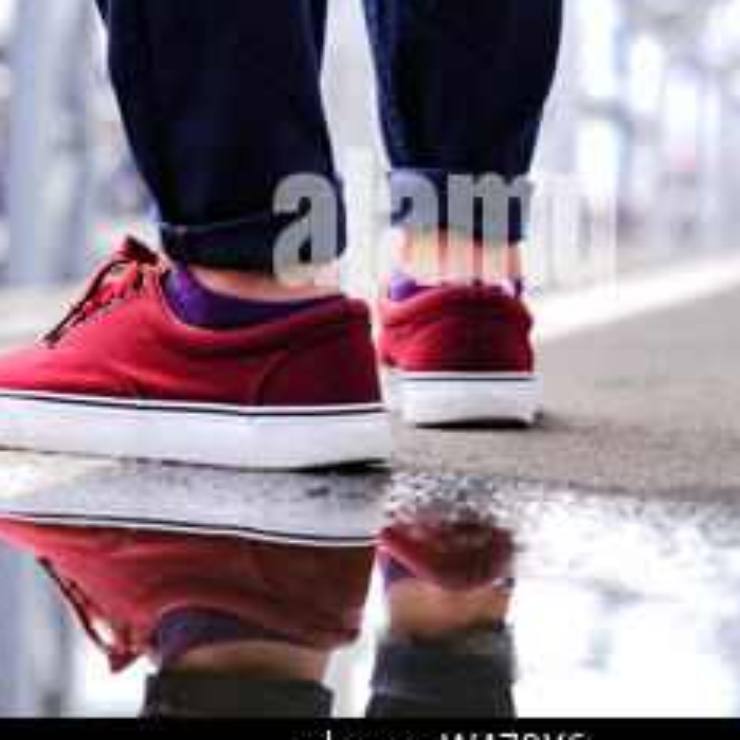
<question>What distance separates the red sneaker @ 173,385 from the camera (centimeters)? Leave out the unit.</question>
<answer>116.8</answer>
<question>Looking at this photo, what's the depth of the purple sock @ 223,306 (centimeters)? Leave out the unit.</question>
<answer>116.5</answer>
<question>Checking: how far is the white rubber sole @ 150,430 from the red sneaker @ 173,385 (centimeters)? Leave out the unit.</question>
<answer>2.8</answer>
